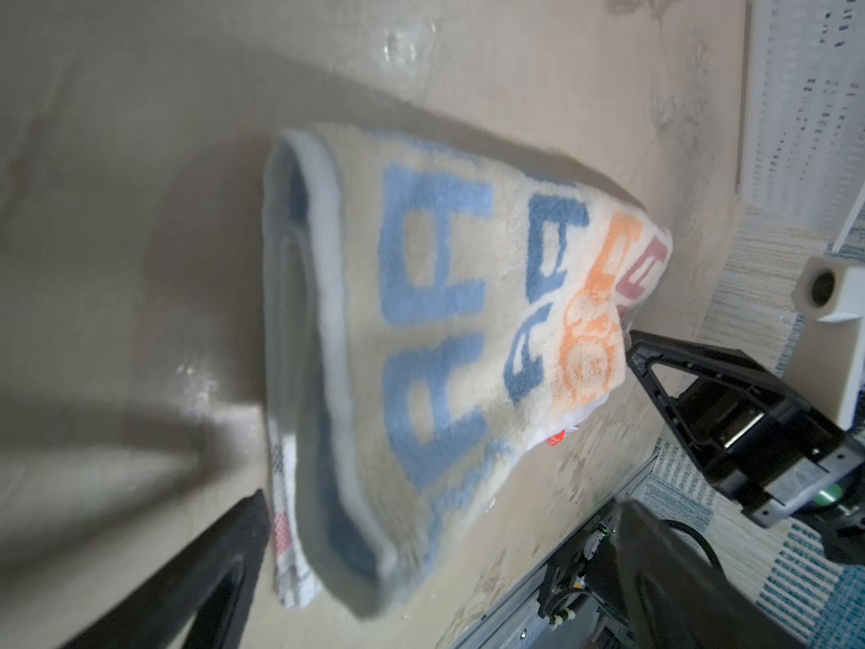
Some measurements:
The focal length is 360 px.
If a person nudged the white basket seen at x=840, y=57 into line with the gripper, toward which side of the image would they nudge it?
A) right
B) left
B)
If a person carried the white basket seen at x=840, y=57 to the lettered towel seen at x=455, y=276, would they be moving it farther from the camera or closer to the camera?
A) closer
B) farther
A)
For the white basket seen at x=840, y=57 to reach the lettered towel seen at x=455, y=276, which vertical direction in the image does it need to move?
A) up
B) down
B)
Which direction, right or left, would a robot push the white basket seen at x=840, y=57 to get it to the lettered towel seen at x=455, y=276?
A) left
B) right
A)
